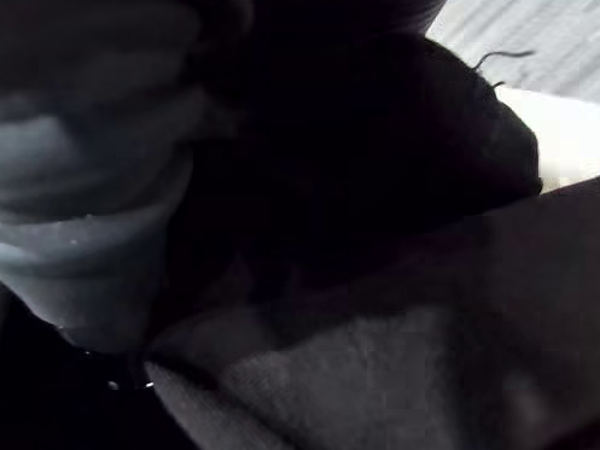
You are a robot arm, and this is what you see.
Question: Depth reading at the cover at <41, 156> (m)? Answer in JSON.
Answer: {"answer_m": 0.043}

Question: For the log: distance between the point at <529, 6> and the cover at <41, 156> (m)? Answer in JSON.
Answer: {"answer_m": 1.176}

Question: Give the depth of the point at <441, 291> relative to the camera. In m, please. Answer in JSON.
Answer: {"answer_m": 0.088}

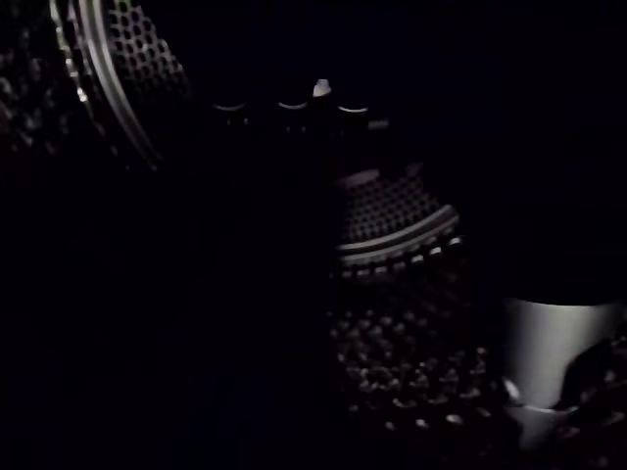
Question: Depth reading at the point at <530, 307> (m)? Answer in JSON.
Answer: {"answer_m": 0.075}

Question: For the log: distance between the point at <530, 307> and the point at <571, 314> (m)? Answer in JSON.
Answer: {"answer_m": 0.008}

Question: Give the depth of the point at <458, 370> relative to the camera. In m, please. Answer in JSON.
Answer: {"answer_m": 0.103}

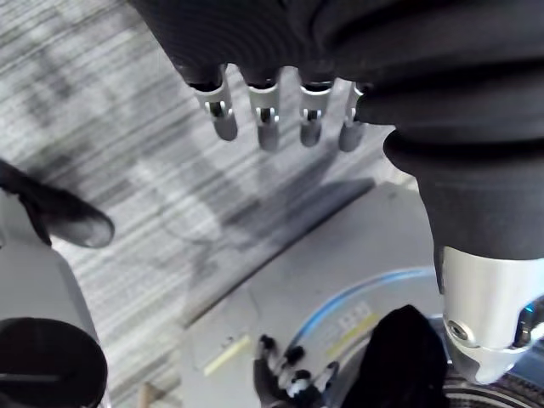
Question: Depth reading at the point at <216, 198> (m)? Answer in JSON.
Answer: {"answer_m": 0.494}

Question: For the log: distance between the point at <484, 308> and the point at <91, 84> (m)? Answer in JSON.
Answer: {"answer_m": 0.485}

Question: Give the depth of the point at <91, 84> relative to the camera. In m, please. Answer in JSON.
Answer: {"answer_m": 0.366}

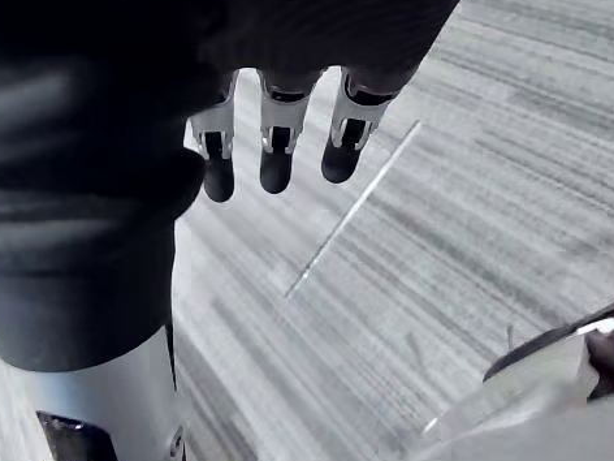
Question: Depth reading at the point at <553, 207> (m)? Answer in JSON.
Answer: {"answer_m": 0.473}

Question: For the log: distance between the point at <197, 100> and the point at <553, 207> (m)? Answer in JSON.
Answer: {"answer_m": 0.508}

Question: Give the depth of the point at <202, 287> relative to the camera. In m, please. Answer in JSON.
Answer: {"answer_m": 0.725}

